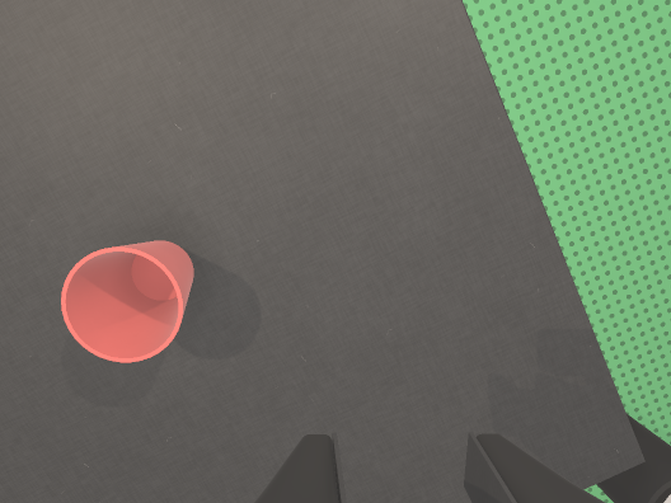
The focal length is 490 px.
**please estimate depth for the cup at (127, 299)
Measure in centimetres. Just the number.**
40.5

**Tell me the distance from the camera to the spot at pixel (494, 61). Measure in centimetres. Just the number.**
125.1

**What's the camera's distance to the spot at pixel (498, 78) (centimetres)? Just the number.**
125.8

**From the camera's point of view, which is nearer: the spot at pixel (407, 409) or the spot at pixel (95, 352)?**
spot at pixel (95, 352)

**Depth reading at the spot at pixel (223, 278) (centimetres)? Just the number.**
43.9

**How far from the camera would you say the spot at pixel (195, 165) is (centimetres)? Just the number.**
42.0

